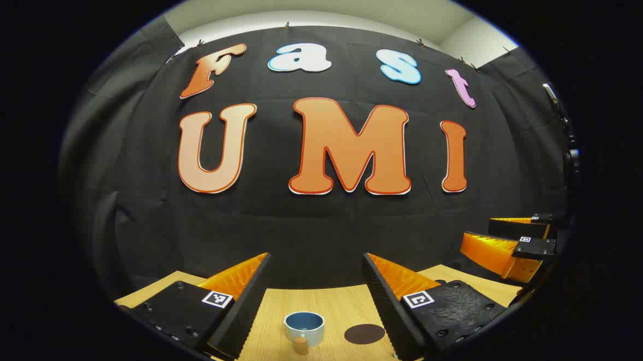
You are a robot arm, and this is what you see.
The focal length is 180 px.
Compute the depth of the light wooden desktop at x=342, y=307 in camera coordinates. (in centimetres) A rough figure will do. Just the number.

32

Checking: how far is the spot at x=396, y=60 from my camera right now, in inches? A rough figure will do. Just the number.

17

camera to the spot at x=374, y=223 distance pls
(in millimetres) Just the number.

420

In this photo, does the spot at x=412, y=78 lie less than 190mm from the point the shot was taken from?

No

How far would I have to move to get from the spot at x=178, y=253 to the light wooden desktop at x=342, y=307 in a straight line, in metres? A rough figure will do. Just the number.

0.54

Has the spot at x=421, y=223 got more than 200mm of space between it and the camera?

Yes

